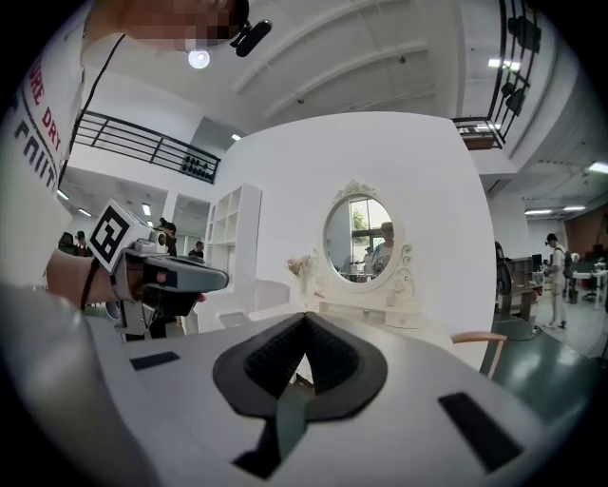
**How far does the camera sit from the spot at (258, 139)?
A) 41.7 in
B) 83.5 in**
B

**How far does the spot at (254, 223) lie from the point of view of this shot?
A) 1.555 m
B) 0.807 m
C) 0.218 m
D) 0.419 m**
A

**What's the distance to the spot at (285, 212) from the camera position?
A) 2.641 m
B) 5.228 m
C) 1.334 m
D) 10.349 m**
C

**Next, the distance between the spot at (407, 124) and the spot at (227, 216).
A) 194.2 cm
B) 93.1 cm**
A

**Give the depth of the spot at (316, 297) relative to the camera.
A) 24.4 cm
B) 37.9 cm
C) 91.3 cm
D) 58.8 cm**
C

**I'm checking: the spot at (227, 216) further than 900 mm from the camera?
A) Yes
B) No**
A

